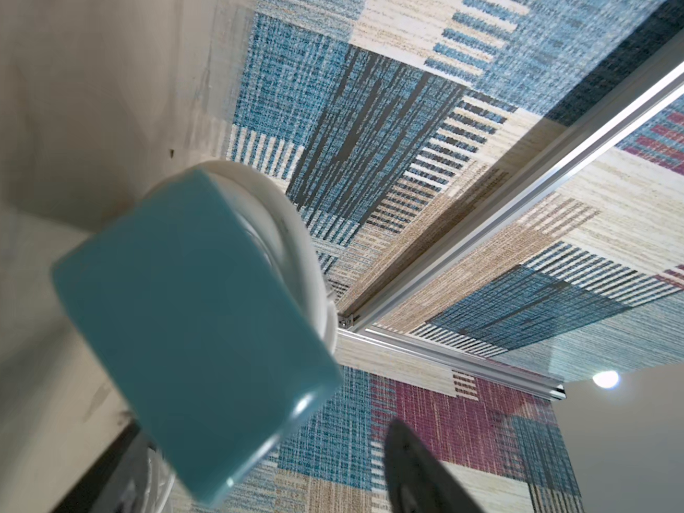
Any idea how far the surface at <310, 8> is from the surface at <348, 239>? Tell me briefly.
Around 14.2 inches, point to point.
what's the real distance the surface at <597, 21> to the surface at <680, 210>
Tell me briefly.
Somewhere around 11.3 inches.
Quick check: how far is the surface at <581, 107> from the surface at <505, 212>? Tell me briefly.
About 5.5 inches apart.
